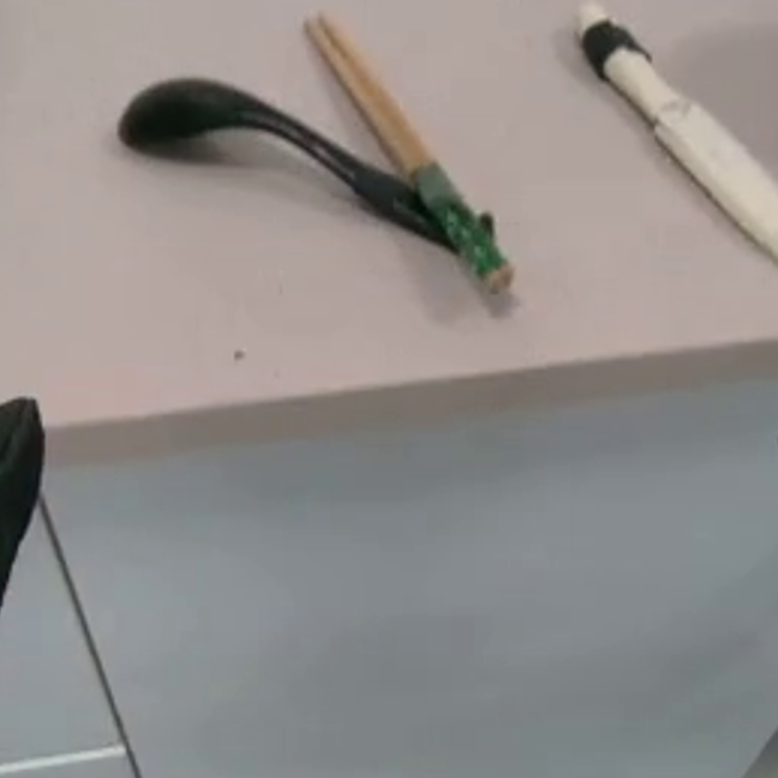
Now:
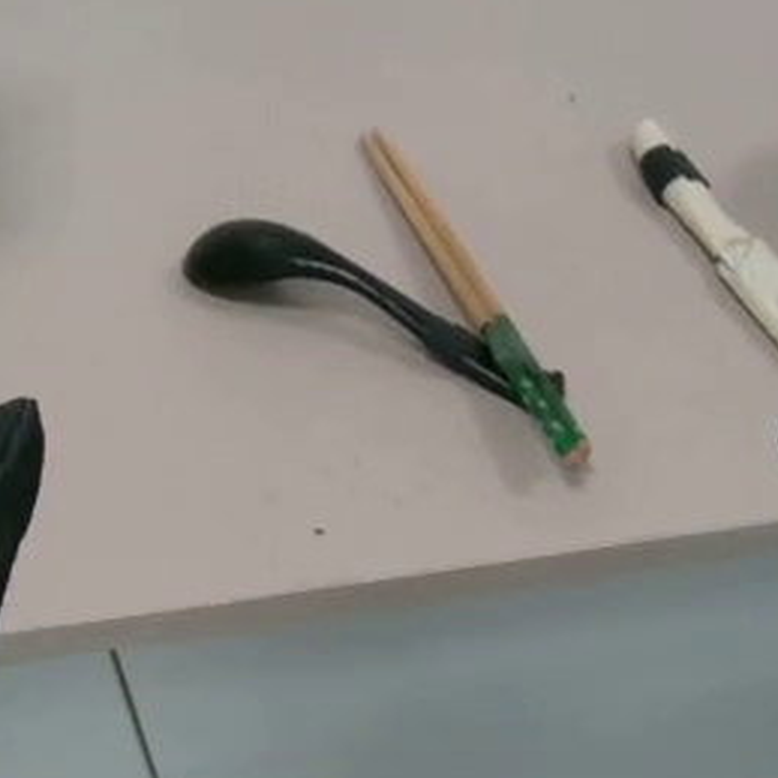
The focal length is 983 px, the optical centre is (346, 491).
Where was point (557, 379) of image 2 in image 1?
[485, 221]
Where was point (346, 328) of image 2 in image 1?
[276, 182]
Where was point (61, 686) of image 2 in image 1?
out of view
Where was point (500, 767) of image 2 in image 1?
[445, 646]
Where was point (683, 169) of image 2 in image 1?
[623, 42]
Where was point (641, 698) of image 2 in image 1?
[584, 568]
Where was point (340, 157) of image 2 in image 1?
[285, 39]
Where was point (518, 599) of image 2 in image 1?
[446, 433]
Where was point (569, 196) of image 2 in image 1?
[512, 73]
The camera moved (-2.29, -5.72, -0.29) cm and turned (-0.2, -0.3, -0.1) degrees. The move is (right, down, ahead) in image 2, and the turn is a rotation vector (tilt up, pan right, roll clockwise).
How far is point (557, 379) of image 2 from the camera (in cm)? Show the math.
Same point in image 1: (485, 221)
Lens distortion: small
Without the rotation = (485, 221) rotated by (0.2, 0.3, 0.1) degrees = (491, 217)
Shift in y = 217 - 379 = -162 px
Pixels from centre = 217 - 491 = -274 px
Depth = (focal length * move down - pixels from centre * move ahead) / shift = (983 * (-5.72) - (-274) * (-0.29)) / (-162) = (-5622.76 - 79.46) / (-162) = -5702.22 / (-162) = 35.2 cm
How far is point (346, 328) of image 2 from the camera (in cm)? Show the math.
Same point in image 1: (276, 182)
Lens distortion: small
Without the rotation = (276, 182) rotated by (0.2, 0.3, 0.1) degrees = (282, 178)
Shift in y = 178 - 328 = -150 px
Pixels from centre = 178 - 491 = -313 px
Depth = (focal length * move down - pixels from centre * move ahead) / shift = (983 * (-5.72) - (-313) * (-0.29)) / (-150) = (-5622.76 - 90.77) / (-150) = -5713.53 / (-150) = 38.1 cm
